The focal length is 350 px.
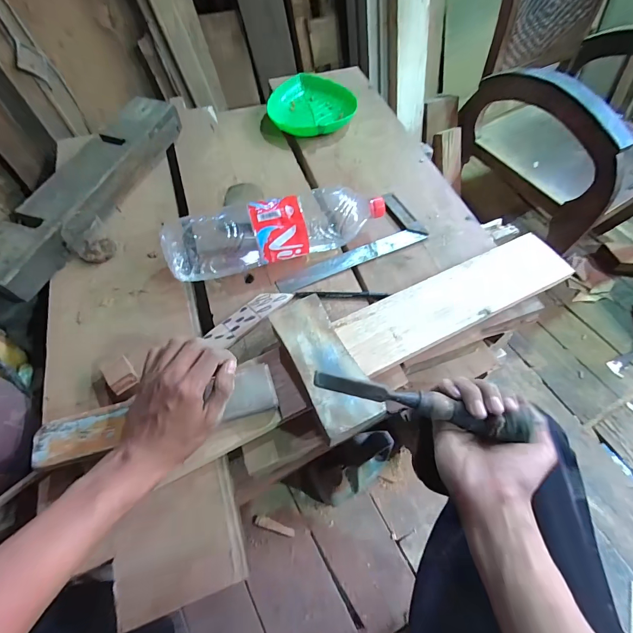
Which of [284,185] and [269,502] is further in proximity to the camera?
[269,502]

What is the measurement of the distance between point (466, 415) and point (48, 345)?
0.514m

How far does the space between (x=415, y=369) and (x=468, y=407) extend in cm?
15.1

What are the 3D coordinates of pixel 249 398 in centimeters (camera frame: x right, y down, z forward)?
(-7.1, 8.7, 37.0)

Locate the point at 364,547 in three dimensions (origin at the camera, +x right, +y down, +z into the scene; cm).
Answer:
(12.7, 60.8, 91.2)

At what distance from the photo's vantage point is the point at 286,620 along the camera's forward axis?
33.27 inches

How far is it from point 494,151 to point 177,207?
1.014 meters

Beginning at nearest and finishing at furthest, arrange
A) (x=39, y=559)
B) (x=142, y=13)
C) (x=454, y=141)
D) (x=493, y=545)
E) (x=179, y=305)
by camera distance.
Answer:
(x=39, y=559) → (x=493, y=545) → (x=179, y=305) → (x=142, y=13) → (x=454, y=141)

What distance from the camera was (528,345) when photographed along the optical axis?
1180mm

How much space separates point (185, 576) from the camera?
13.21 inches

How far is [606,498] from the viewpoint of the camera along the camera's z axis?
0.934 m

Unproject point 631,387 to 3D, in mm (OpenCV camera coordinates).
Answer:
(1006, 227, 1086)

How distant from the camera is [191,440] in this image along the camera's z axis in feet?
1.081

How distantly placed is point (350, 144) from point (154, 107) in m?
0.368

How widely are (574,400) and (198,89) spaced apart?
4.481ft

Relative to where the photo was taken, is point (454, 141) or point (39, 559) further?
point (454, 141)

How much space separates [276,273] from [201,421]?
25.3cm

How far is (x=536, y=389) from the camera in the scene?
110.7cm

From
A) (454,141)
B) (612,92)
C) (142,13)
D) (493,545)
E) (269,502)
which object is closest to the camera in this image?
(493,545)

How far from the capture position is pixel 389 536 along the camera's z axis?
925 millimetres

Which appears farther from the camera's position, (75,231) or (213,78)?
(213,78)

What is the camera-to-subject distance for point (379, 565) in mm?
892

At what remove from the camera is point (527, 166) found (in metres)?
1.079
